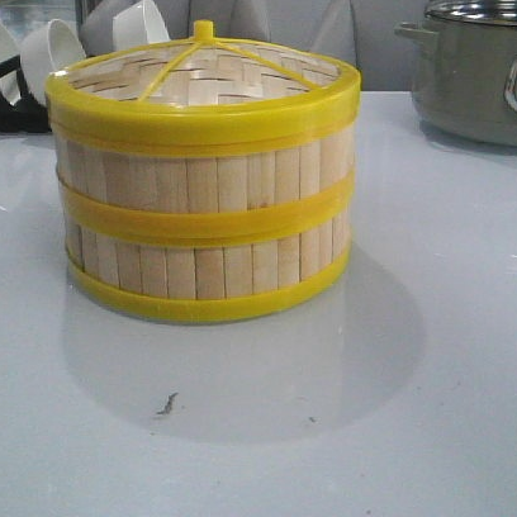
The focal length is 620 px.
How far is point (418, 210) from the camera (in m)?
0.56
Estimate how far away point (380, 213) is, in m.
0.56
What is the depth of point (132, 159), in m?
0.36
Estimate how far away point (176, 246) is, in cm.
38.2
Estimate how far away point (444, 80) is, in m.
0.70
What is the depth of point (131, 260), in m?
0.39
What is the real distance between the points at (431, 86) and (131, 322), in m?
0.48
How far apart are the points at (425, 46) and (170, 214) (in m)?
0.46
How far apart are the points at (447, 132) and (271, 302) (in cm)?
40.5
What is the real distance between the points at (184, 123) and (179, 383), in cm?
14.7
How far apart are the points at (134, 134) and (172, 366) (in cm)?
13.7
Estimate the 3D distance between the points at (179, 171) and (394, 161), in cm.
37.8
